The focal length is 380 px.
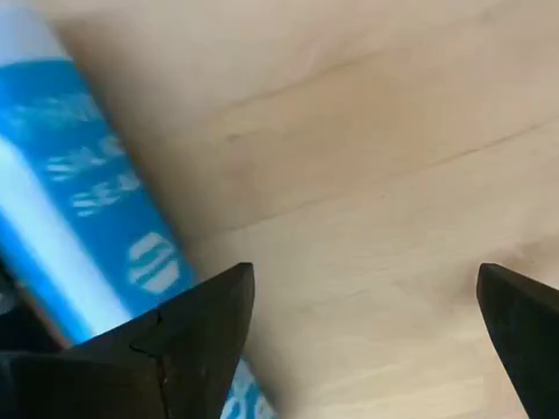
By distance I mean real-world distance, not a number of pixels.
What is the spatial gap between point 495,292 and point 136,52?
0.458ft

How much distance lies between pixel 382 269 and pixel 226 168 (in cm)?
7.9

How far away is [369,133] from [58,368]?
0.121 metres

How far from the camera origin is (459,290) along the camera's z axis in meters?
0.162

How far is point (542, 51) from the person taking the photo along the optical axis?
12.4 cm

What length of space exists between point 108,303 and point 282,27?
10.9 centimetres

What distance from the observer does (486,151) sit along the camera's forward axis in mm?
139

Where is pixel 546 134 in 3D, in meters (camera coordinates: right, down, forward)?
(0.102, -0.029, 0.134)

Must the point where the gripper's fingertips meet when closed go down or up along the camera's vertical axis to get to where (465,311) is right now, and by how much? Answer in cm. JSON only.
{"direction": "down", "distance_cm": 2.7}

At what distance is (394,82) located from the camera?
0.134m

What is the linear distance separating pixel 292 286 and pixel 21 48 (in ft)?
0.409

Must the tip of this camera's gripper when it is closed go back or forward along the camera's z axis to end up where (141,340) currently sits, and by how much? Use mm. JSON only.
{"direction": "back", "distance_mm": 39}

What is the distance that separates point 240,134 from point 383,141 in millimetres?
55

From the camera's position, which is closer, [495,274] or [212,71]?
[495,274]

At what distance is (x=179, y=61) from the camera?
140mm

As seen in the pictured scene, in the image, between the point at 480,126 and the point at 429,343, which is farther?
the point at 429,343

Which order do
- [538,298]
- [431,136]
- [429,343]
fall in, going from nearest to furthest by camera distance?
[538,298]
[431,136]
[429,343]

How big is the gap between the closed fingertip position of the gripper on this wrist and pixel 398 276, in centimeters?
6.4

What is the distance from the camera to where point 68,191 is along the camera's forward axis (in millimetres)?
119

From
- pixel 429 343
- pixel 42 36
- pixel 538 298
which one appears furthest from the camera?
pixel 429 343

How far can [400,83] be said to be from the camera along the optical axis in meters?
0.134

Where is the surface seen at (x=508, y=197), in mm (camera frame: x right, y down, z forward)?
(93, -5, 144)

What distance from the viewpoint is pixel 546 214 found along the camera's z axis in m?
0.145

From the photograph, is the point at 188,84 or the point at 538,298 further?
the point at 188,84

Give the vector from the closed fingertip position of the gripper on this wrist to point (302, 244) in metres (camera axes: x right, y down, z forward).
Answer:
(-0.012, -0.005, 0.054)

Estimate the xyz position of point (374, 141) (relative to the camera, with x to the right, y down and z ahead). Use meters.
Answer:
(0.037, -0.026, 0.142)

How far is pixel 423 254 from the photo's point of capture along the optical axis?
0.516ft
